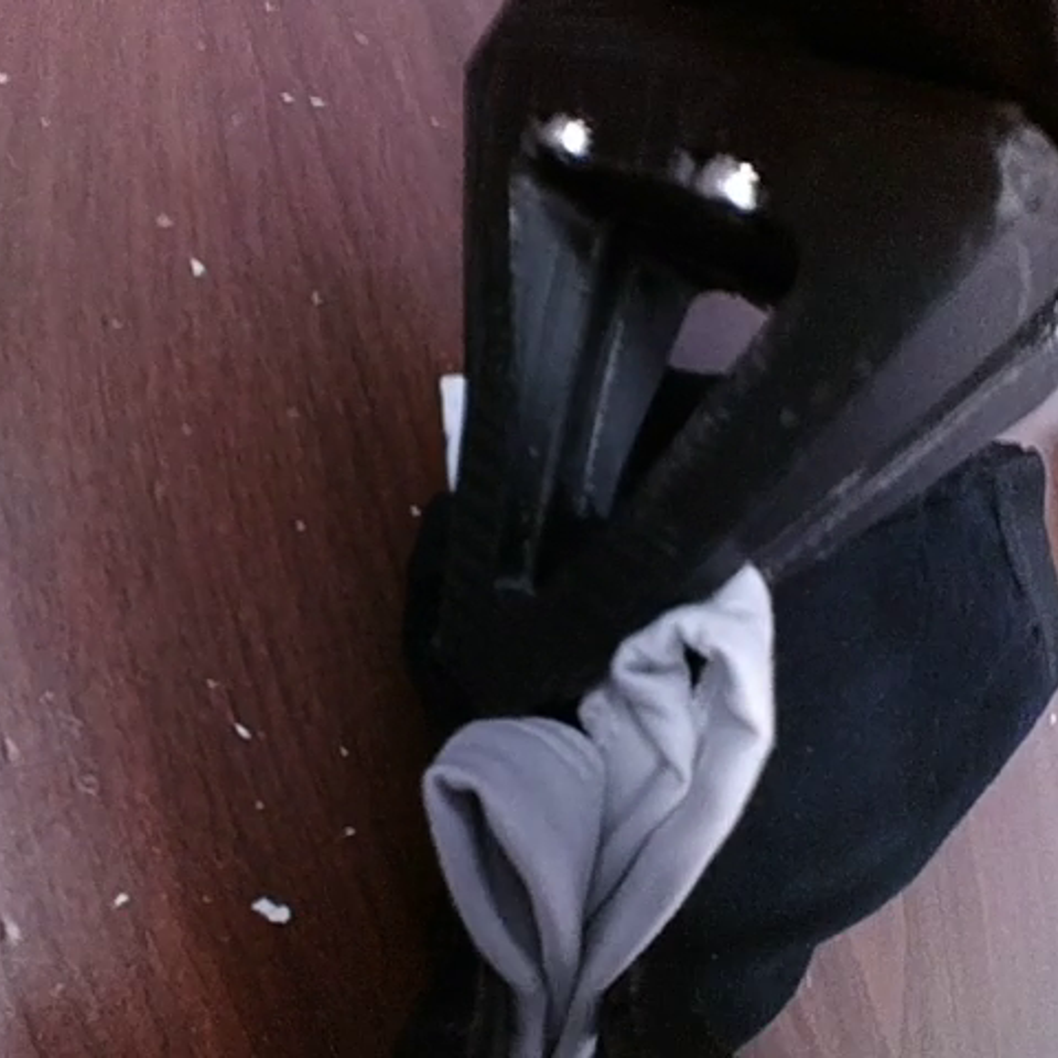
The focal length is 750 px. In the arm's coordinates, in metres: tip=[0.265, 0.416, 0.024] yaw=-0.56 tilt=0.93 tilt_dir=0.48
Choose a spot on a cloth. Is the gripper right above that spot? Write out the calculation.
Cloth: at (574, 836)
Going straight down, the gripper lands at: (515, 913)
Error right in the picture ≈ -0.014 m, ignoring height (the point only appears right of the landing spot because of the viewpoint)
Error up in the picture ≈ 0.015 m
Picture right, in the arm's axes = (cos(yaw), sin(yaw)) = (cos(-0.56), sin(-0.56)) = (0.847, -0.531)
Picture up, in the arm's axes = (-sin(yaw), cos(yaw)) = (0.531, 0.847)
Move = error right × picture right + error up × picture up = -0.014 × (0.847, -0.531) + 0.015 × (0.531, 0.847) = (-0.004, 0.020) m
New position = tip + move = (0.265, 0.416) + (-0.004, 0.020) = (0.261, 0.436) m
Length of the move = √((-0.004)² + 0.020²) = 0.02040 m
Lined up (within 0.02 m)? 0.02040 ≥ 0.02, so no
